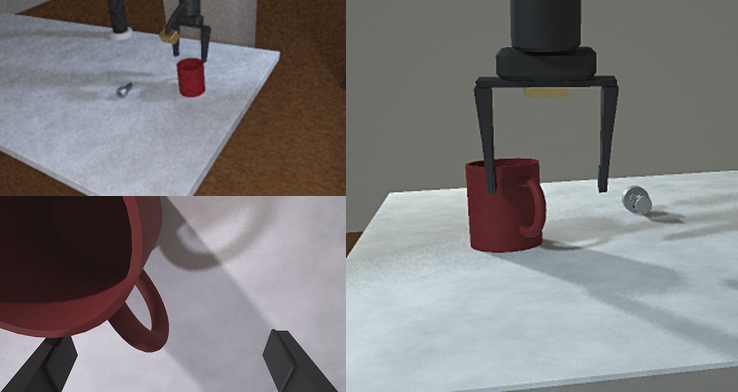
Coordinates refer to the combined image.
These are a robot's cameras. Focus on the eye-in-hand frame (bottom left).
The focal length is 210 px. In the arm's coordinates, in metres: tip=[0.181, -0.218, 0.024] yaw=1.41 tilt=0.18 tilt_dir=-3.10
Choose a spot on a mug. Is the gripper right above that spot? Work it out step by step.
Mug: pixel (79, 266)
Going straight down, the gripper lands at: (173, 291)
Error right in the picture ≈ -0.058 m
Error up in the picture ≈ 0.023 m
Picture right, in the arm's axes = (cos(yaw), sin(yaw)) = (cos(1.41), sin(1.41)) = (0.160, 0.987)
Picture up, in the arm's axes = (-sin(yaw), cos(yaw)) = (-0.987, 0.160)
Move = error right × picture right + error up × picture up = -0.058 × (0.160, 0.987) + 0.023 × (-0.987, 0.160) = (-0.032, -0.054) m
New position = tip + move = (0.181, -0.218) + (-0.032, -0.054) = (0.149, -0.272) m
Length of the move = √((-0.032)² + (-0.054)²) = 0.063 m
Lined up (within 0.02 m)? 0.063 ≥ 0.02, so no
